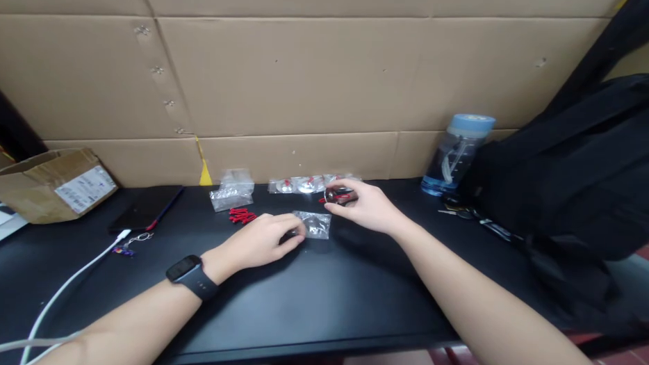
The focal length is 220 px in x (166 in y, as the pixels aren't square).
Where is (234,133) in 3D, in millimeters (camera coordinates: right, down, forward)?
(-203, -146, 461)

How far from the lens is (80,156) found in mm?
404

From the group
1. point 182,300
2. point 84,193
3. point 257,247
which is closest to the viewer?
point 182,300

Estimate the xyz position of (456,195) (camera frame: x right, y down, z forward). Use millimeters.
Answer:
(303, 35, 544)

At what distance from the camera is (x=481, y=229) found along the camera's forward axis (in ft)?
1.585

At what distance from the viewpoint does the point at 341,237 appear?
42.3 cm

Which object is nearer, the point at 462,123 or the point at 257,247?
the point at 257,247

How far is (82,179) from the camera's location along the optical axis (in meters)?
0.408

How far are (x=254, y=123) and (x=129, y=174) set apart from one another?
35.3 centimetres

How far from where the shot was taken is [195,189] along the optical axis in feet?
1.729

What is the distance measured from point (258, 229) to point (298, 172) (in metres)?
0.268

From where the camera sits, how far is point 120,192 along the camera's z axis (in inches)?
20.29

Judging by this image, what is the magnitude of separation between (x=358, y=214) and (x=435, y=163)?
0.305m

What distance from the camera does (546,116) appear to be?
1.559 feet

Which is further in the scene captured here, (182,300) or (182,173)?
(182,173)

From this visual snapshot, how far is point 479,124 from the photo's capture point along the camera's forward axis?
17.25 inches

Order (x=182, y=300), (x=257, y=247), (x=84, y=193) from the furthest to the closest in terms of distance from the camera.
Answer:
(x=84, y=193)
(x=257, y=247)
(x=182, y=300)

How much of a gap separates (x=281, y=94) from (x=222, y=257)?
0.388 meters

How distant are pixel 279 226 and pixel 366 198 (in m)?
0.147

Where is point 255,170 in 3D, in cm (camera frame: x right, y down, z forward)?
(-17.5, -4.0, 53.9)

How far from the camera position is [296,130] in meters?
0.483

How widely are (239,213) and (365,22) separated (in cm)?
52.7

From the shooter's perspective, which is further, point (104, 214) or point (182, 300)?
point (104, 214)
